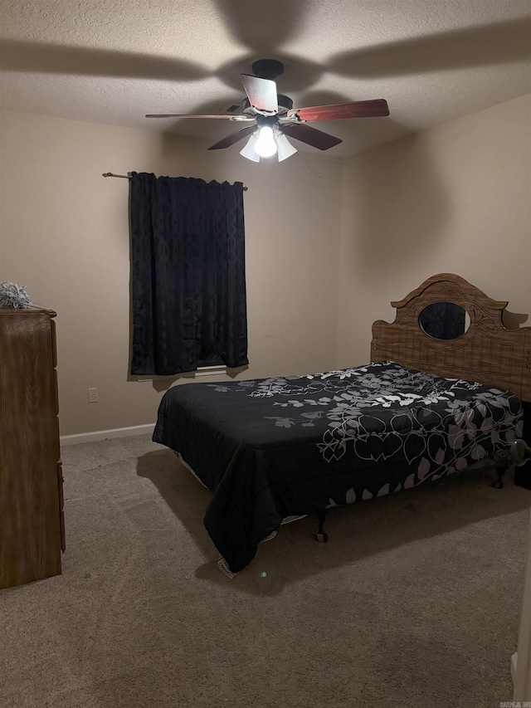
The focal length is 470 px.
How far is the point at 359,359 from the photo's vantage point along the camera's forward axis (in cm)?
496

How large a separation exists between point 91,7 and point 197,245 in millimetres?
2123

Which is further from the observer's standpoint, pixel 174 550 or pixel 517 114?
pixel 517 114

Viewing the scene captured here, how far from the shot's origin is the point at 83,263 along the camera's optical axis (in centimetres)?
390

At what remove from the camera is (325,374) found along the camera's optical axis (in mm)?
3717

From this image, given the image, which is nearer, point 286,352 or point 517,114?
point 517,114

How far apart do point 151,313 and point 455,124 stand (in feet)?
9.60

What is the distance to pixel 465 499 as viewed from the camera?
9.74 ft

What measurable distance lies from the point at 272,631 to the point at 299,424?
37.8 inches

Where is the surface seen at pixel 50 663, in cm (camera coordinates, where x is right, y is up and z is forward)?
(-76, -109, 168)

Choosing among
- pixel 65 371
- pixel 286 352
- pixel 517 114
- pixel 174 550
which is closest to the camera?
pixel 174 550

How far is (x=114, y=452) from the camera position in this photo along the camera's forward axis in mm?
3781

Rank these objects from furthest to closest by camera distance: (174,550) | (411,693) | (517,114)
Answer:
(517,114) → (174,550) → (411,693)

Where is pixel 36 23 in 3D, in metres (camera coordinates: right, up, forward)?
(-1.15, 1.65, 2.37)

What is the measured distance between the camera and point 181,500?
2932 mm

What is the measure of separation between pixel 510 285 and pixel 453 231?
69 cm

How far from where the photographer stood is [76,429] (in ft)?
13.2

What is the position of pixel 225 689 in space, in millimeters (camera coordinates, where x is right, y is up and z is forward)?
(-133, -1107, 1568)

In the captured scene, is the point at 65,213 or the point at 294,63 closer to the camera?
the point at 294,63

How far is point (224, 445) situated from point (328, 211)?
11.0 feet

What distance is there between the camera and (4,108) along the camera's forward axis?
3.49 metres

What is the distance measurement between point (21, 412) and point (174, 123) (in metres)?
2.78

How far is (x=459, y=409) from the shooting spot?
2854 mm
